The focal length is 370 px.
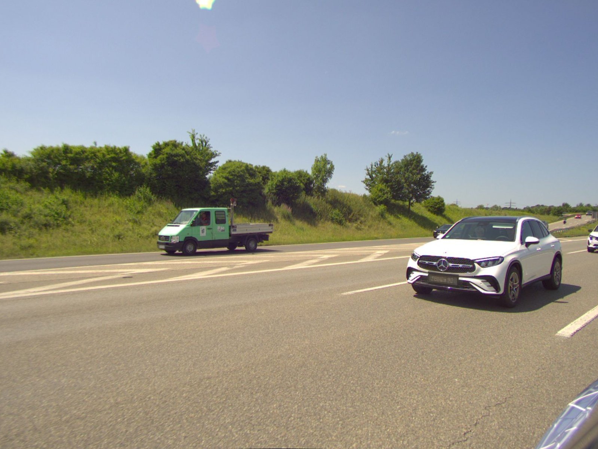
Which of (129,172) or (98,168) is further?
(129,172)

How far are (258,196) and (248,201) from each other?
5.70 ft

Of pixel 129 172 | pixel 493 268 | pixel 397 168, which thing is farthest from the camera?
pixel 397 168

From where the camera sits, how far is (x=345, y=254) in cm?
1703

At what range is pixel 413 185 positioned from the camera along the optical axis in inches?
2180

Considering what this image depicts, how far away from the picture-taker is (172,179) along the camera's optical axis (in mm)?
28444

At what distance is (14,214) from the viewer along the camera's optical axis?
61.2 feet

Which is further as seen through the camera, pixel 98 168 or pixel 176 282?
pixel 98 168

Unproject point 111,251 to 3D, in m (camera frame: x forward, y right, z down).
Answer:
(17.26, -8.92, 1.23)

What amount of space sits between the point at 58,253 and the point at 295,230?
18774 mm

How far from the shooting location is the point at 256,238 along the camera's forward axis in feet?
61.9

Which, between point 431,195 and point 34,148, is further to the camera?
point 431,195

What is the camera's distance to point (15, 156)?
22036 millimetres

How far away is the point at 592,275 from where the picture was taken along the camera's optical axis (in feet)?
35.6

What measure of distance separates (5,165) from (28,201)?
148 inches

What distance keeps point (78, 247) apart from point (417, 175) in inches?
1711

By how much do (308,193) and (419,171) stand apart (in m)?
19.9

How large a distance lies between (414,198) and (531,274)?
45.8 meters

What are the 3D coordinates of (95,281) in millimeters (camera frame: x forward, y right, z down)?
(8733, -4899, 1308)

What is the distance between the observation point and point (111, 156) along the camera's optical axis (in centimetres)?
2576

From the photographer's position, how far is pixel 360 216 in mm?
41810

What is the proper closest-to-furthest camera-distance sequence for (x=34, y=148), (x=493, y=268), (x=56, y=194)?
(x=493, y=268) → (x=56, y=194) → (x=34, y=148)

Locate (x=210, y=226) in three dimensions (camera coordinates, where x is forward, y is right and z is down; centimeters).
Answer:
(1680, -407, 10)
